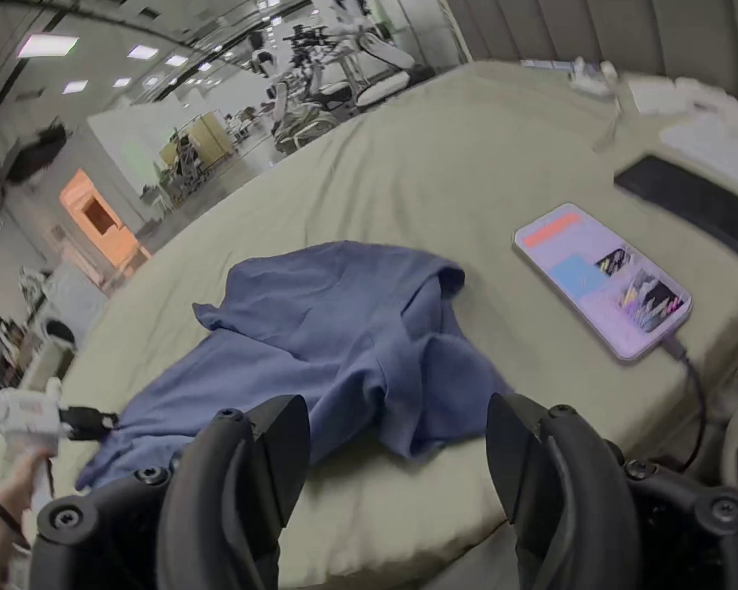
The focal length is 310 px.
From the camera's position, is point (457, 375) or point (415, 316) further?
point (415, 316)

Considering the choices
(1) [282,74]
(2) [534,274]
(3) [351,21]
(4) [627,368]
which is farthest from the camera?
(1) [282,74]

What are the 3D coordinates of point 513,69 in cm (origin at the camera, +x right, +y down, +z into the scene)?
(37.6, -59.1, 62.5)

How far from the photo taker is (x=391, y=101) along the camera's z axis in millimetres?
936

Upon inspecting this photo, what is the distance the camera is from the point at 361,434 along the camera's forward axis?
0.690 ft

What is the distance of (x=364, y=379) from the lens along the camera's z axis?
0.620ft

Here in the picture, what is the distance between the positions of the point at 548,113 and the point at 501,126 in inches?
3.29

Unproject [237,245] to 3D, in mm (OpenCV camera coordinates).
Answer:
(-270, -95, 602)

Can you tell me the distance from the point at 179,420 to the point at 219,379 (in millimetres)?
71

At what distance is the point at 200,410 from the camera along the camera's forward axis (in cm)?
29.7

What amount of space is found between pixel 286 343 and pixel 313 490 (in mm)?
147

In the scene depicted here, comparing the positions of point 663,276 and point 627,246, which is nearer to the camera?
point 663,276

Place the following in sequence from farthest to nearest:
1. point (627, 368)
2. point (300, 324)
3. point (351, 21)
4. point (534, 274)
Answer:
point (351, 21) → point (300, 324) → point (534, 274) → point (627, 368)

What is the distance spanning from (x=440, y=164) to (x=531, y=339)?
0.323 metres

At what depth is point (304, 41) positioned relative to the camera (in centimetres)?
194.7

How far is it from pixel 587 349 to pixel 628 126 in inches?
13.49

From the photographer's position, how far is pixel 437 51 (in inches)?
117.11

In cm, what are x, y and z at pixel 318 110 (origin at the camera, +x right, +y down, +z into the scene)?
(-28.7, -97.1, 147.0)

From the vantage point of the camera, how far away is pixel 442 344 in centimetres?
19.5

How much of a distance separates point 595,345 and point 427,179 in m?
0.324

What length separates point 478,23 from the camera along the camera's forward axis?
69.7 cm

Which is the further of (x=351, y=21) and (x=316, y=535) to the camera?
(x=351, y=21)

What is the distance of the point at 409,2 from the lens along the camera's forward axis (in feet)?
8.558
